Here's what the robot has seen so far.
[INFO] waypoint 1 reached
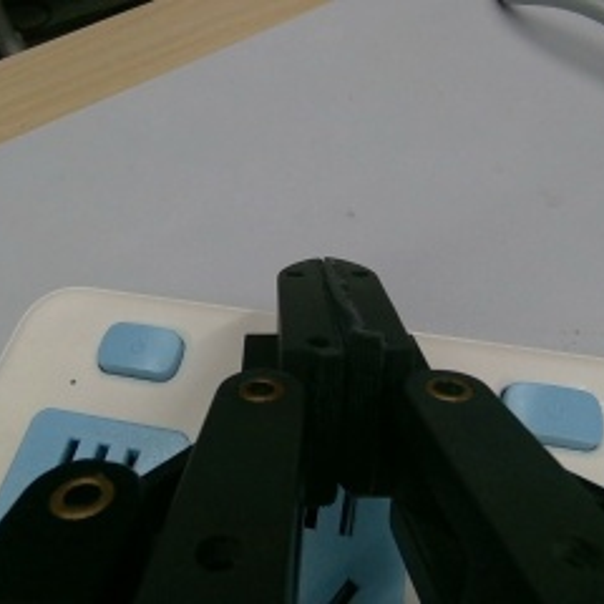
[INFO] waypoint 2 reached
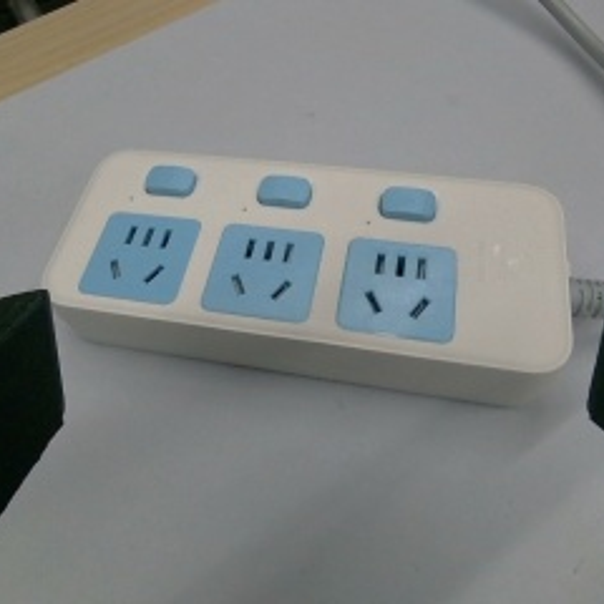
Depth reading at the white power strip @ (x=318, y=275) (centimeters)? 17.2
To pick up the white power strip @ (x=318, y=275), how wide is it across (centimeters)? 7.3
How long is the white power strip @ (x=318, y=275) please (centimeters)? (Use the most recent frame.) 16.8
